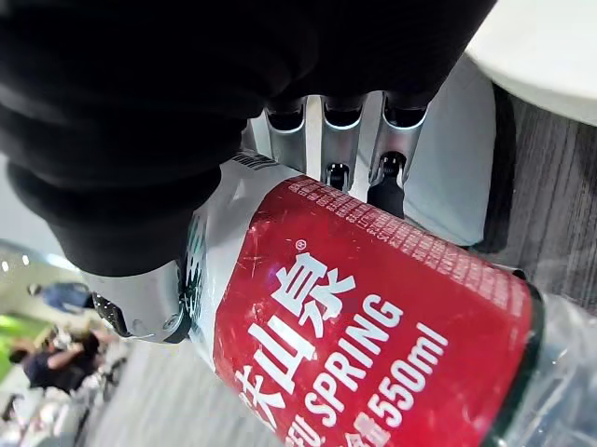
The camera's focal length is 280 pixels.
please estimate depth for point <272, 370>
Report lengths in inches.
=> 2.9 in
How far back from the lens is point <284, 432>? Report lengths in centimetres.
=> 7.5 cm
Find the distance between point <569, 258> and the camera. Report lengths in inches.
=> 20.1 in
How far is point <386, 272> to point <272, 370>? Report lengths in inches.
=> 1.6 in
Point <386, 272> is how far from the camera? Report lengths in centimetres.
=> 7.3 cm
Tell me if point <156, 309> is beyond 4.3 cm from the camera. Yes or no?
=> yes
